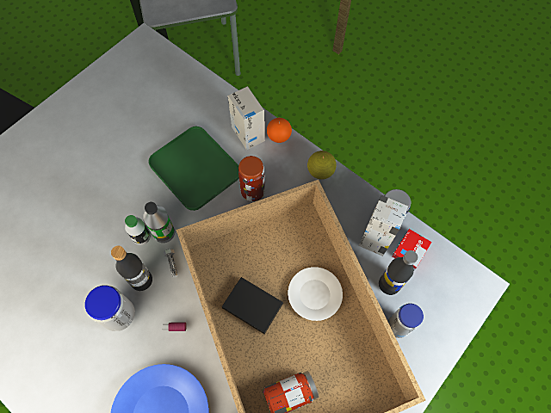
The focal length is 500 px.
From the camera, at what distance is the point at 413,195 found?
244.2 cm

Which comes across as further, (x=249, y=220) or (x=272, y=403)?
(x=249, y=220)

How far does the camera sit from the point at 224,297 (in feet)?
4.377

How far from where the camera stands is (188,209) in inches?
56.82

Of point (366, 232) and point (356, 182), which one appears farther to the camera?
point (356, 182)

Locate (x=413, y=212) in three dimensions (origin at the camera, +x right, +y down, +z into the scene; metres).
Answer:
(0.664, 0.031, 2.404)

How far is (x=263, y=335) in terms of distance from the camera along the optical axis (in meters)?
1.293

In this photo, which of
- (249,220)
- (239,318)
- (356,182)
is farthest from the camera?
(356,182)

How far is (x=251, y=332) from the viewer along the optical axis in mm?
1296

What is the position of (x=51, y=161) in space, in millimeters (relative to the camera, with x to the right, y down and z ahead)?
(-675, -136, 1506)

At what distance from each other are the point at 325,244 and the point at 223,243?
0.939ft

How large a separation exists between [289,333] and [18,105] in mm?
1560

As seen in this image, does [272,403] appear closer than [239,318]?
Yes

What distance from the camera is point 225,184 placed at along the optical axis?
147.4cm

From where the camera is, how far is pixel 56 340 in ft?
4.224

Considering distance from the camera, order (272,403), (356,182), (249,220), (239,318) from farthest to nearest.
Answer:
(356,182)
(249,220)
(239,318)
(272,403)

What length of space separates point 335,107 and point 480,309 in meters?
1.567

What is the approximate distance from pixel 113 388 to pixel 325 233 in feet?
2.240

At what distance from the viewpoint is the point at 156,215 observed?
127.1 cm

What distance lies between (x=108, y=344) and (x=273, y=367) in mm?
428

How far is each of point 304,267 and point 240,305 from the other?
0.205 m

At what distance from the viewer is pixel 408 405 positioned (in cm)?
111.6

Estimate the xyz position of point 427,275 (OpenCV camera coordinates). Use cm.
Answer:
(41.5, 18.9, 136.6)
